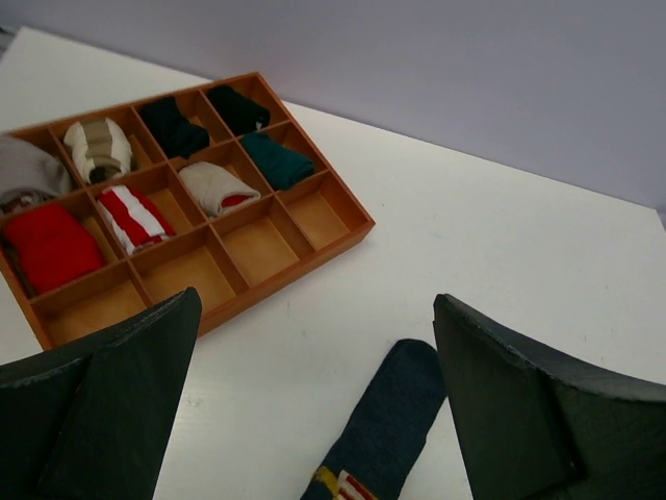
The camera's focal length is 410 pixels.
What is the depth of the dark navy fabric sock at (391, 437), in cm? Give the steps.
Real size ≈ 8.1 cm
Edges: (352, 414), (418, 453)
Size in the image = sqrt((418 - 352)^2 + (453 - 414)^2) = 77 px
Depth = focal length * real size / size in the image = 410 * 8.1 / 77 = 43.1 cm
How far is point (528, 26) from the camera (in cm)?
48.3
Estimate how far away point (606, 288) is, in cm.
65.0
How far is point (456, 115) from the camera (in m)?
0.612
